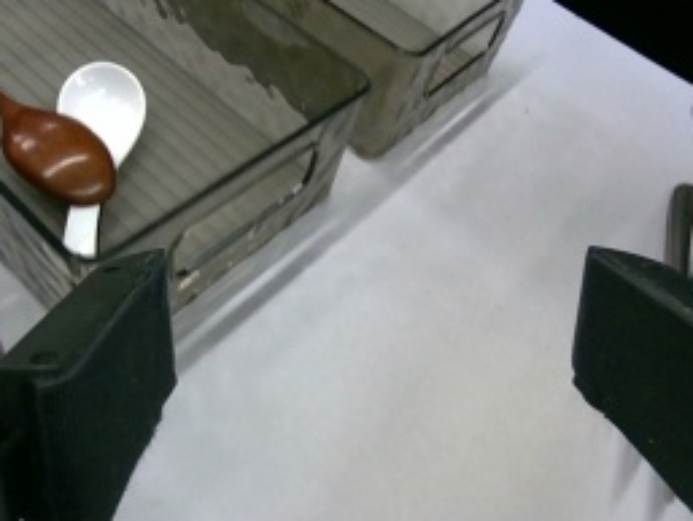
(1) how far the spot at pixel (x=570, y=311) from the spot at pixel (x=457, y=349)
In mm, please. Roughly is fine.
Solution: Looks like 74 mm.
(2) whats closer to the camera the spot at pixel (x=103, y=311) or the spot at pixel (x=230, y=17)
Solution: It looks like the spot at pixel (x=103, y=311) is nearer.
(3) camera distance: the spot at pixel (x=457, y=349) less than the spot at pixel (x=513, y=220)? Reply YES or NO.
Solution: YES
